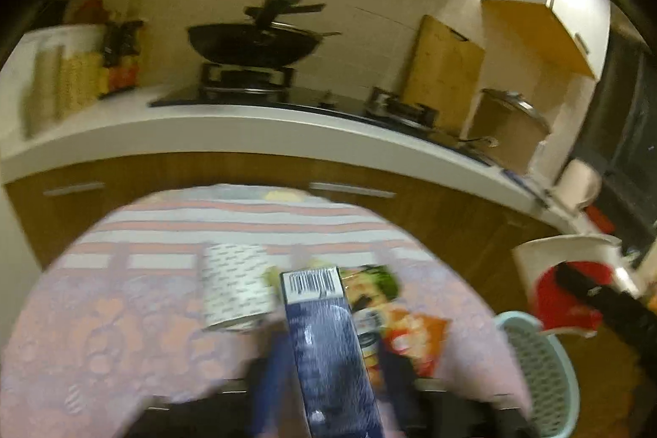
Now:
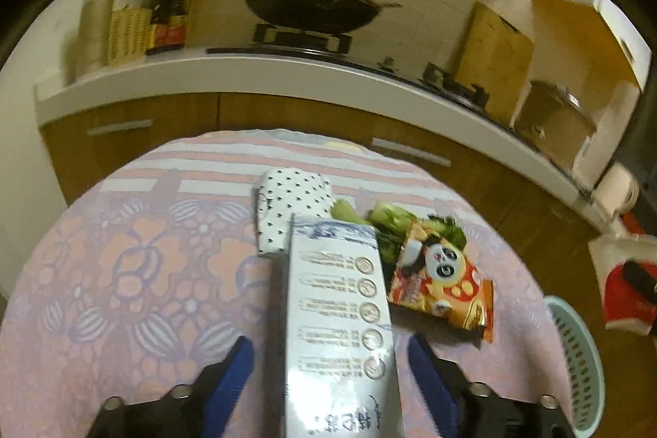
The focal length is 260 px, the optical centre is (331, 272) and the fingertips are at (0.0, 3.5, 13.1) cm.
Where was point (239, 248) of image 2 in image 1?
[186, 324]
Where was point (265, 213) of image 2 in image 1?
[205, 288]
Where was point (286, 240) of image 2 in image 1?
[224, 312]
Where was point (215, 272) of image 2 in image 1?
[169, 349]
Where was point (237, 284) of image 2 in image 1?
[186, 358]
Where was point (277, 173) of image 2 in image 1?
[212, 250]
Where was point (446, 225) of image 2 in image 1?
[380, 276]
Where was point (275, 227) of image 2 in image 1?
[215, 301]
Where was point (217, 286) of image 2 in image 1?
[171, 362]
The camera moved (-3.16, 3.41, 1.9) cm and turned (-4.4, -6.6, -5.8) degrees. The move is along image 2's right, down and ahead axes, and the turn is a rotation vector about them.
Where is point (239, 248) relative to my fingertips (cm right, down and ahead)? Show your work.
Same point in image 1: (186, 324)
Lens distortion: too large to triangulate
Estimated depth ≈ 18.0 cm
Right of the camera ≈ -6.7 cm
Down from the camera ≈ -1.7 cm
Offset = (right, down, depth) - fingertips = (-6.7, -1.7, 18.0) - (0.0, 3.5, 13.1) = (-6.7, -5.2, 4.9) cm
Between the fingers? no
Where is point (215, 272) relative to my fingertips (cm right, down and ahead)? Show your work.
Same point in image 1: (169, 349)
Lens distortion: too large to triangulate
Estimated depth ≈ 16.4 cm
Right of the camera ≈ -7.9 cm
Down from the camera ≈ 0.0 cm
Offset = (right, down, depth) - fingertips = (-7.9, 0.0, 16.4) - (0.0, 3.5, 13.1) = (-7.9, -3.5, 3.3) cm
Between the fingers? no
